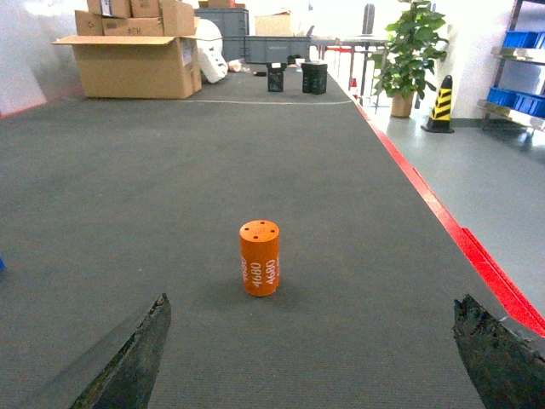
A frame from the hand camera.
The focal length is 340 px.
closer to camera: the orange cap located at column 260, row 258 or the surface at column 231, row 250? That would be the orange cap located at column 260, row 258.
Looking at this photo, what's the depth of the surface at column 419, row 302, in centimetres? That's 39.4 centimetres.
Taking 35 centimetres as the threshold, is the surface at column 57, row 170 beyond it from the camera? yes
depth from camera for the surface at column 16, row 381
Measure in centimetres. It's roughly 30.4 centimetres from the lens.
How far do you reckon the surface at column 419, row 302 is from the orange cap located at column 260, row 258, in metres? It comes to 0.192 metres.
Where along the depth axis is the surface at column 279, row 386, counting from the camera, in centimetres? 30.0 centimetres or so.
